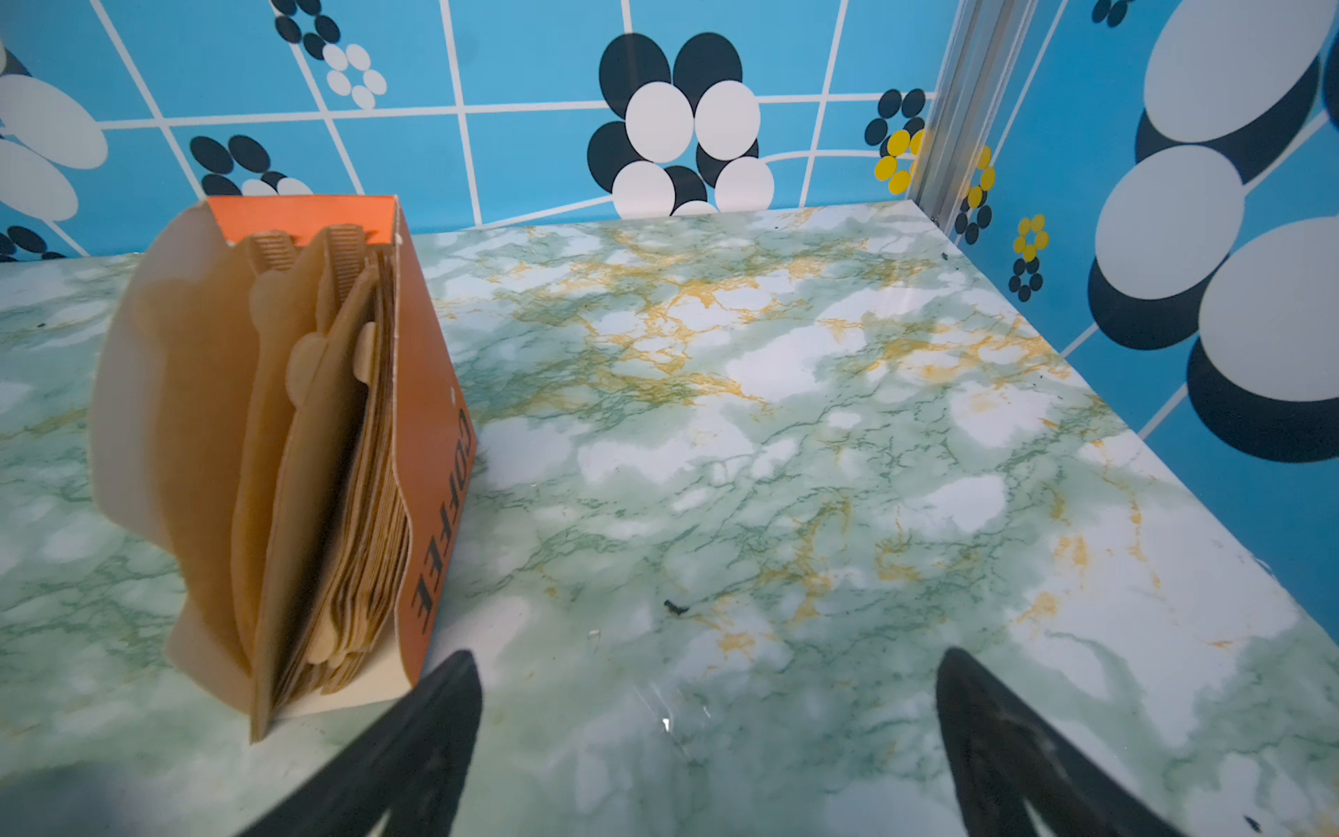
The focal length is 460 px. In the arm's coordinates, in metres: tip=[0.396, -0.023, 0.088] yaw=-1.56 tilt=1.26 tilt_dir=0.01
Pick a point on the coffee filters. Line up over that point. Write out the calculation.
Coffee filters: pixel (319, 464)
Going straight down, the gripper lands at: (699, 759)
Offset right in the picture: about -0.110 m
Offset up in the picture: about 0.053 m
Picture right, in the arm's axes = (cos(yaw), sin(yaw)) = (cos(-1.56), sin(-1.56)) = (0.011, -1.000)
Picture up, in the arm's axes = (-sin(yaw), cos(yaw)) = (1.000, 0.011)
Move = offset right * picture right + offset up * picture up = -0.110 * (0.011, -1.000) + 0.053 * (1.000, 0.011) = (0.052, 0.111) m
Target = tip + move = (0.396, -0.023) + (0.052, 0.111) = (0.448, 0.088) m
Distance to move = sqrt(0.052^2 + 0.111^2) = 0.123 m
Already lined up (within 0.02 m)? 0.123 >= 0.02, so no
